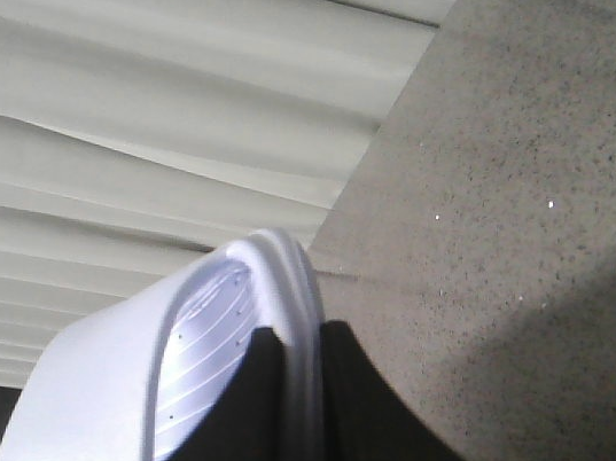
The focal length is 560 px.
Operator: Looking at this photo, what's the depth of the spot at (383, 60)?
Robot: 25.2 inches
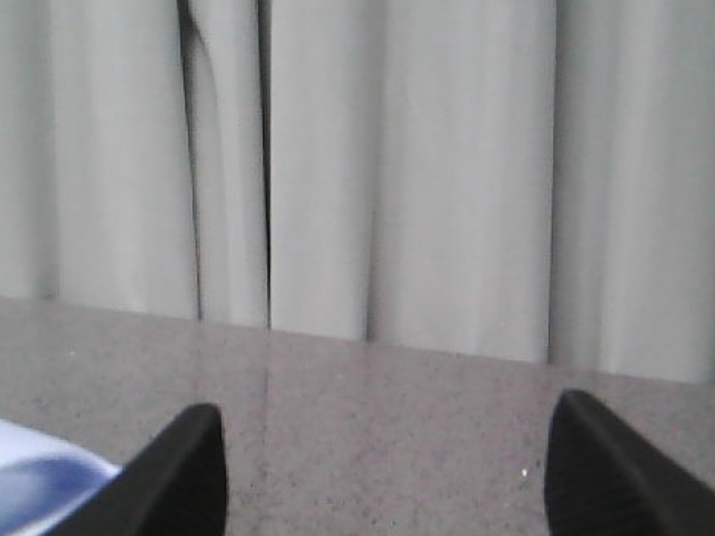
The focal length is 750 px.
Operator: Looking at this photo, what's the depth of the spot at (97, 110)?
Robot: 29.4 inches
